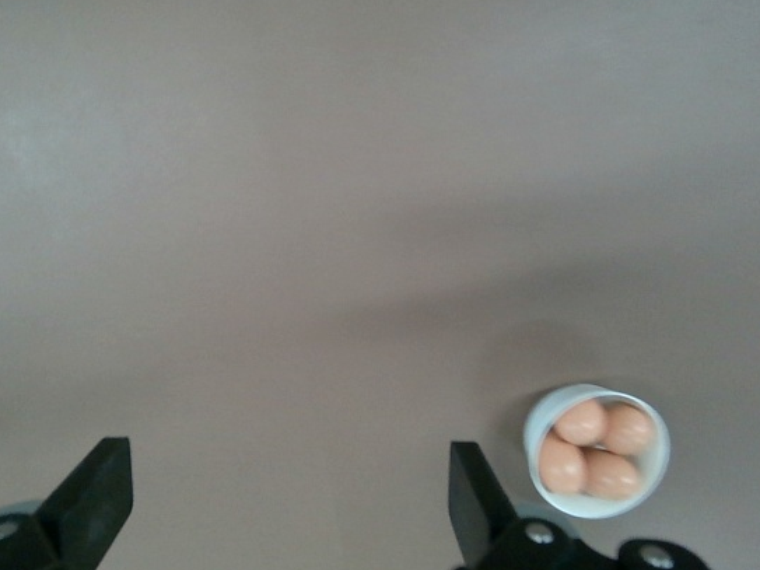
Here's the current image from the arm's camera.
Prompt: Turned upside down by a half turn, would the image show the white bowl located at (652, 462) in its left half?
(1) yes
(2) no
Response: (1)

Prompt: If a claw at its widest opening fit the egg located at (581, 425) with no room to spare, could it pick up the white bowl located at (652, 462)?
(1) yes
(2) no
Response: (2)

Prompt: If both sat the same distance from one lamp, which of the white bowl located at (652, 462) or the egg located at (581, 425) would cast the smaller shadow?
(1) the white bowl
(2) the egg
Response: (2)

